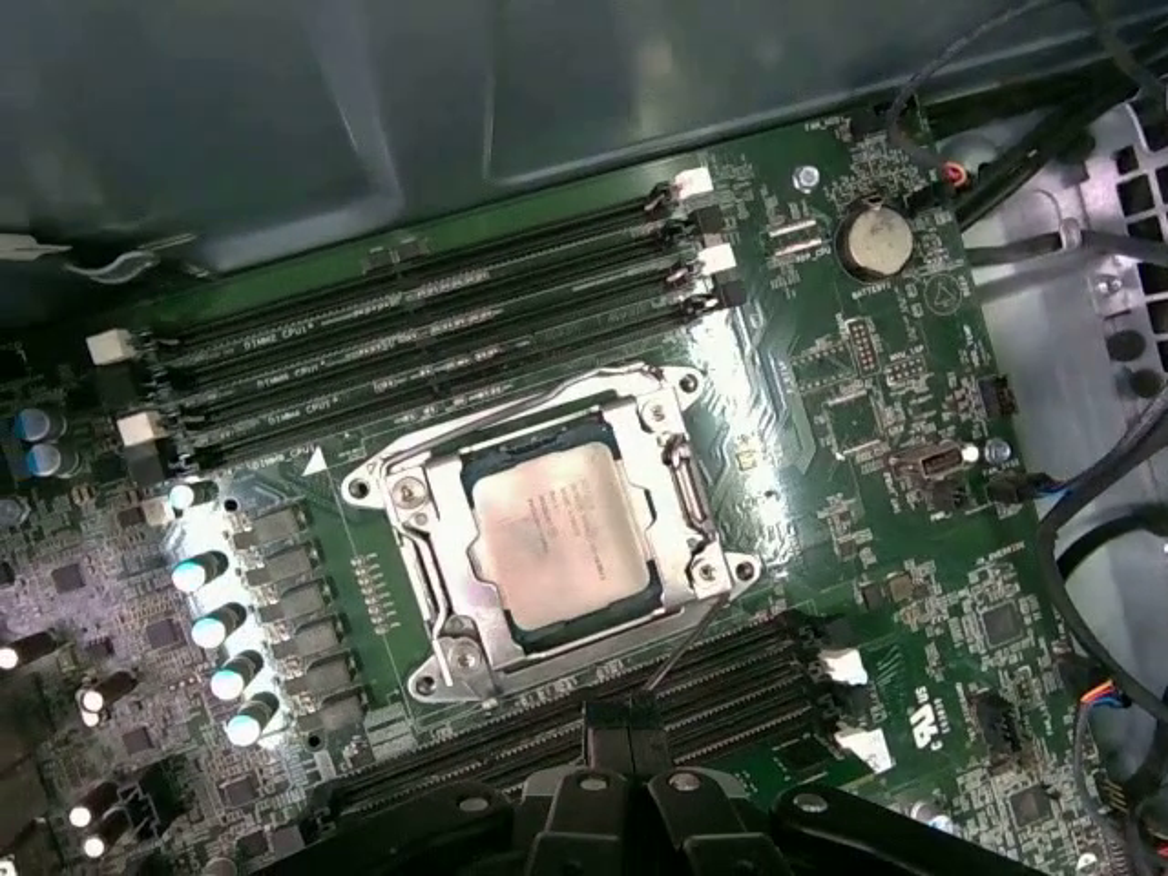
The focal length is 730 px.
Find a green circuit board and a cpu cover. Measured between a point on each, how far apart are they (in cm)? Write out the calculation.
Green circuit board: at (858, 458), depth ~ 21.3 cm
Cpu cover: at (676, 479), depth ~ 19.9 cm
Gap in the image plane ~ 5.6 cm
Depth gap = 21.3 - 19.9 = 1.4 cm
Straight-line distance = sqrt(gap in the image plane**2 + depth gap**2) = sqrt(5.6**2 + 1.4**2) = 5.8 cm
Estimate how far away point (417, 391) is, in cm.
19.1
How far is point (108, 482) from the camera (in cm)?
18.2
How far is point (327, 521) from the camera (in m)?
0.190
